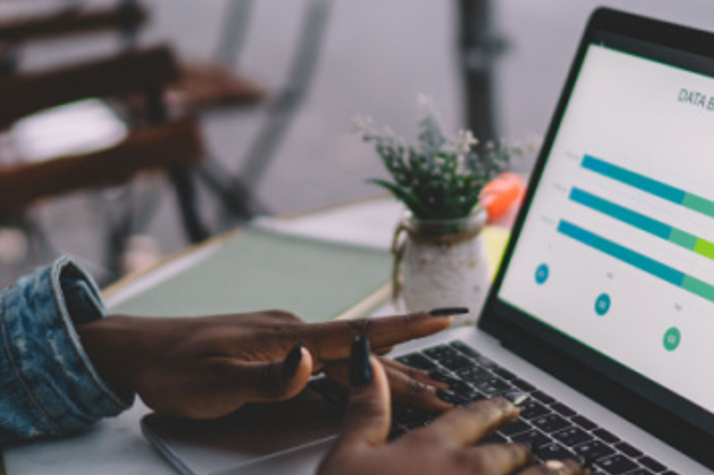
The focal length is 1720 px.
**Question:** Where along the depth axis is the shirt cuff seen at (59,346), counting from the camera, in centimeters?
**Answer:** roughly 95.4 cm

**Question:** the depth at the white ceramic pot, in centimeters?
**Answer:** roughly 107.2 cm

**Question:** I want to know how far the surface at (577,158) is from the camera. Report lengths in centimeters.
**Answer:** roughly 100.1 cm

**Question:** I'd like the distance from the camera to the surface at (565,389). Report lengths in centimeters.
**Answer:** roughly 96.1 cm

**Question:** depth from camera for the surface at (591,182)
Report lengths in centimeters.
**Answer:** roughly 98.8 cm

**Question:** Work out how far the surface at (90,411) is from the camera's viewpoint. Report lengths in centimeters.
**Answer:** roughly 95.5 cm

